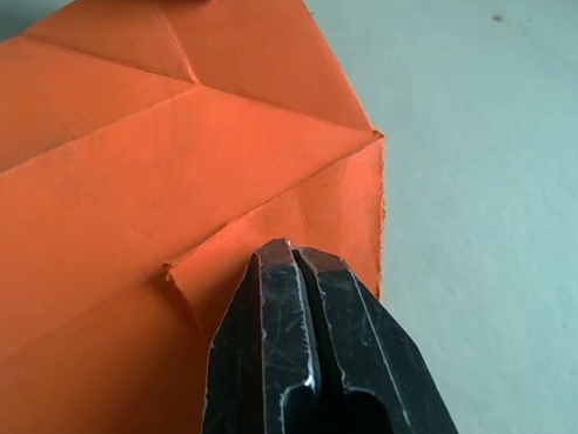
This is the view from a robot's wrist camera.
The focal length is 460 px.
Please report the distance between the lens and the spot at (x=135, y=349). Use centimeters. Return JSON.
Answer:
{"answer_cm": 9.1}
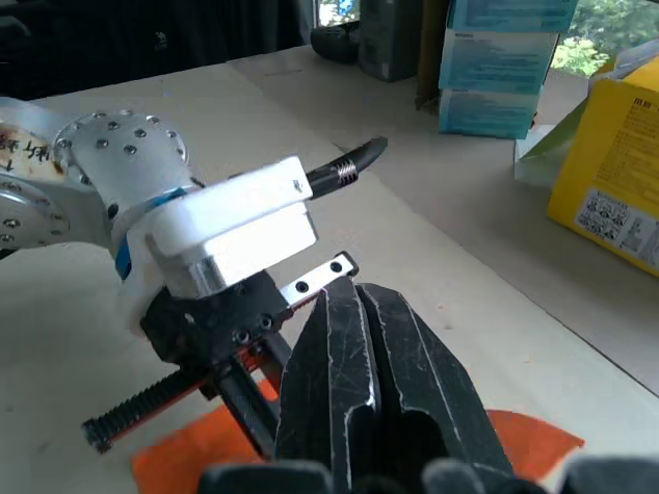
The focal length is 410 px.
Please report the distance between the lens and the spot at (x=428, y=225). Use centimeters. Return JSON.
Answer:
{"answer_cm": 31.9}
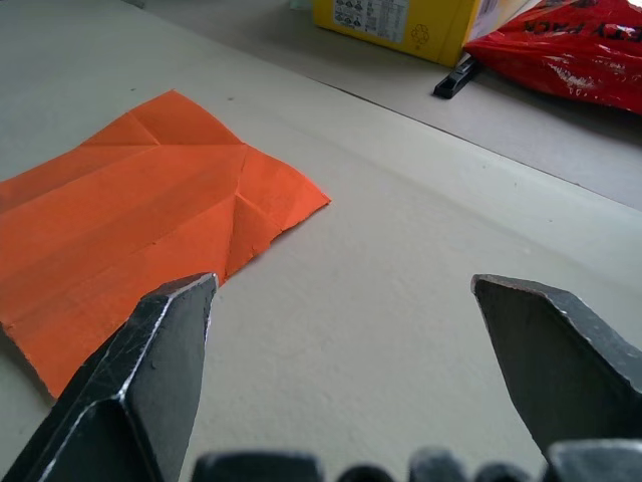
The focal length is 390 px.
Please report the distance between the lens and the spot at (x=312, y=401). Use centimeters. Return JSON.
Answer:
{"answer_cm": 13.9}
